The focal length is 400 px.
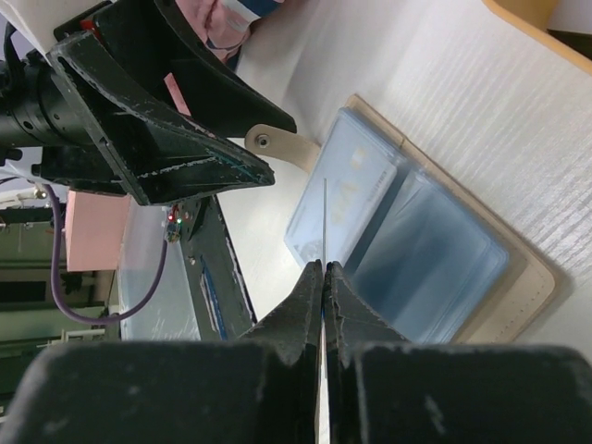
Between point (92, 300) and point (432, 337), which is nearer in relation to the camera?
point (432, 337)

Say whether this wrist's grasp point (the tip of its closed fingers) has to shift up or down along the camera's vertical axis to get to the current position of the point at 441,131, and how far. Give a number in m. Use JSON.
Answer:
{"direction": "up", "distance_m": 0.059}

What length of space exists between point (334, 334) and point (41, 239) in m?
5.813

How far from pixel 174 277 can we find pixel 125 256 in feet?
1.399

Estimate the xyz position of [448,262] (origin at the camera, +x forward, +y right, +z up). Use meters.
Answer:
(0.160, 0.063, -0.017)

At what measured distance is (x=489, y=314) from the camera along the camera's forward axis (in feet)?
0.478

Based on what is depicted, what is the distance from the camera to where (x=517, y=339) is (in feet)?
0.459

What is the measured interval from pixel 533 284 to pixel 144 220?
0.714 metres

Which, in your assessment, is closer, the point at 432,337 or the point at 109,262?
the point at 432,337

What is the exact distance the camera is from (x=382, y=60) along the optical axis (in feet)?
0.713

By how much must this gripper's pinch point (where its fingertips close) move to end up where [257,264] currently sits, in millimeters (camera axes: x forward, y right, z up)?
(190, -42, -18)

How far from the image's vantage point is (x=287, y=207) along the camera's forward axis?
11.82 inches

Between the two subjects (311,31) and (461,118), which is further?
(311,31)

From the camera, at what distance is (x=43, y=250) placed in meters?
5.035

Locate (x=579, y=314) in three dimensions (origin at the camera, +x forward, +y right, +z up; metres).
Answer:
(0.123, 0.093, -0.030)

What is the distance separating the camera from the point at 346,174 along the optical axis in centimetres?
21.6

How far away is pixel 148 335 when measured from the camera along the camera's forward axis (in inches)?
26.12

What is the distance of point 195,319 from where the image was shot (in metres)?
0.456

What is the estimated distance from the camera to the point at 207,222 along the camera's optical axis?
0.451m

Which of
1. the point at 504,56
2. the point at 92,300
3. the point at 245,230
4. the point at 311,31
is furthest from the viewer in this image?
the point at 92,300

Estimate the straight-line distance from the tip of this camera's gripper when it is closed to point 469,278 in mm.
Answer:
57

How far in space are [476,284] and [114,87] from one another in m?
0.193

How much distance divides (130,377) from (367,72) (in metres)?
0.225

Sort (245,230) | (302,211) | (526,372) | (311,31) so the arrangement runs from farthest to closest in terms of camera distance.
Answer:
(245,230) → (311,31) → (302,211) → (526,372)

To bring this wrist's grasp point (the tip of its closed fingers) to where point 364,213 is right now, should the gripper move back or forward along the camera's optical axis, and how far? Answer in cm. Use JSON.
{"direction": "forward", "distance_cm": 5.4}

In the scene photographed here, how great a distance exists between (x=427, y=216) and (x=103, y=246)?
0.949 meters

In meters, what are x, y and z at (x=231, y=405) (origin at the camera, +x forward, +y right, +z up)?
(0.031, -0.005, -0.014)
